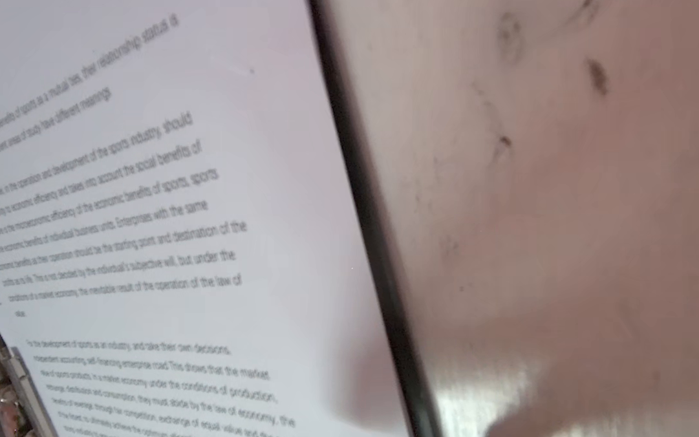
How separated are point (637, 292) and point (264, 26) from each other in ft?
0.278

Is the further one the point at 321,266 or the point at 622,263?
the point at 321,266

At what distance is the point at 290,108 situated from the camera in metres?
0.095

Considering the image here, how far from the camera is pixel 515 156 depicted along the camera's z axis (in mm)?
73

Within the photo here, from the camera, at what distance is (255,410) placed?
132 mm

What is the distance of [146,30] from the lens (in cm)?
11.2

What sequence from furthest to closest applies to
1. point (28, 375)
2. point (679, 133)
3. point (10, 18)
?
point (28, 375) → point (10, 18) → point (679, 133)

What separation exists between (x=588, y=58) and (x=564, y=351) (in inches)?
1.90

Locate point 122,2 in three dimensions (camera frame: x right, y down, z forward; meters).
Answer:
(-0.055, -0.050, 0.114)

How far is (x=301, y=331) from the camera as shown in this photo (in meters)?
0.113

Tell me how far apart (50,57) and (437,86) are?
0.122 metres

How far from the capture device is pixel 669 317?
0.216ft

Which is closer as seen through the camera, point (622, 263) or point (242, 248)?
point (622, 263)

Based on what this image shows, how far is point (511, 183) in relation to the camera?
2.93 inches

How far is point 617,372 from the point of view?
7.2cm

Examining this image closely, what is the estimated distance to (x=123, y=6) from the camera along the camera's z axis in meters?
0.114

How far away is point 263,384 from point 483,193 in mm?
85

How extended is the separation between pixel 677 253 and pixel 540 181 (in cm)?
2.3

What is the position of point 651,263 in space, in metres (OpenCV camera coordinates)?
(0.049, 0.007, 0.065)

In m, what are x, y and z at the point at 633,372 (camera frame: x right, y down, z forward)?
(0.050, 0.025, 0.071)

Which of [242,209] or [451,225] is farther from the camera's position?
[242,209]

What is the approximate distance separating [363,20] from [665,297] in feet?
0.225

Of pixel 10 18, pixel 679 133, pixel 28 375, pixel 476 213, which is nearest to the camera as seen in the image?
pixel 679 133
